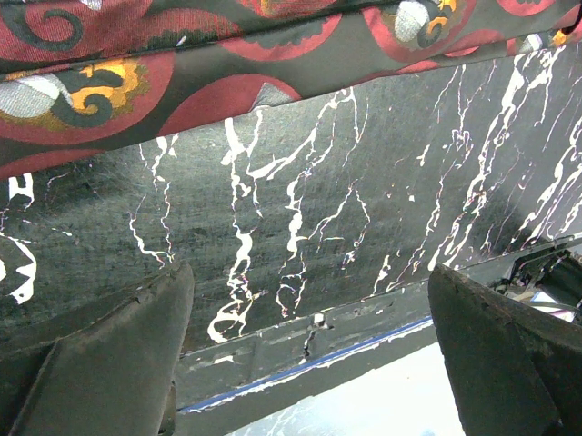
**How far off is the table at 346,209 from whoever took this picture (millimetres)?**
about 255 mm

**How far is point 308,25 from where the picture was taken (millimetres)?**
about 169 mm

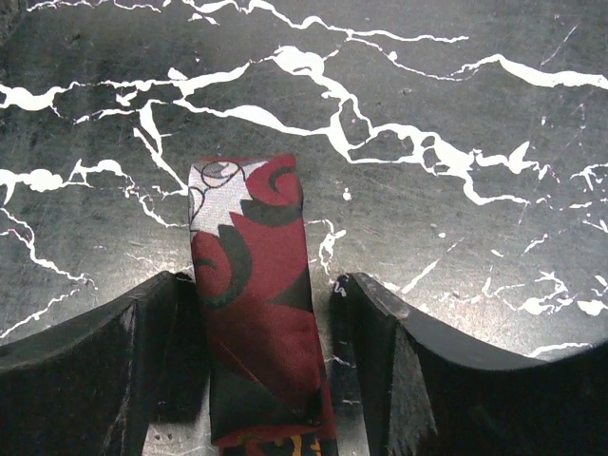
**How far off is point 357,295 from whoever took this picture (millimetres)?**
about 132 mm

**How far is point 47,187 from where the picture was taken (millimetres)?**
about 153 mm

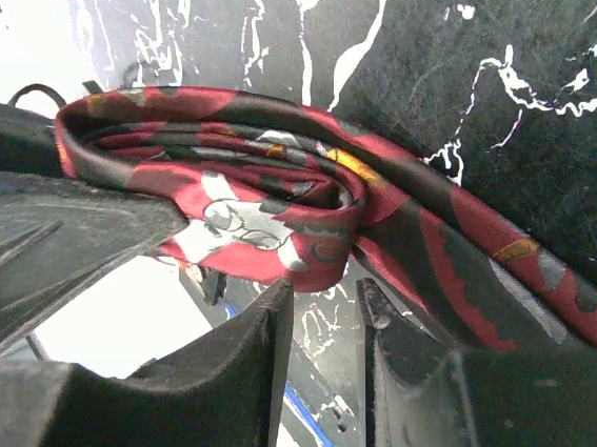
**How far off is point 470,225 from whoever took this picture (millimetres)?**
about 126 mm

**How far is the coil at 235,186 from where the picture was taken (millimetres)?**
about 133 mm

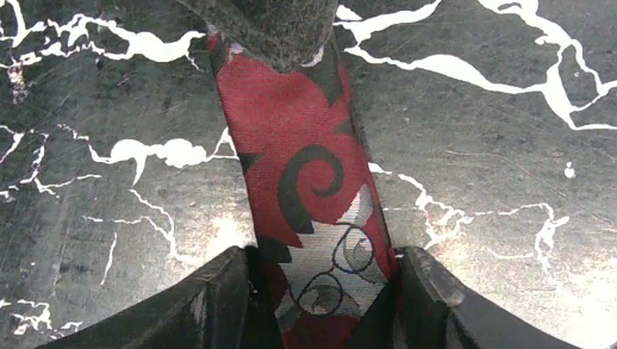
**How far off is point 471,63 from whoever took this picture (millimetres)?**
about 156 mm

**How far is point 536,74 from where the picture was taken (millimetres)?**
about 154 mm

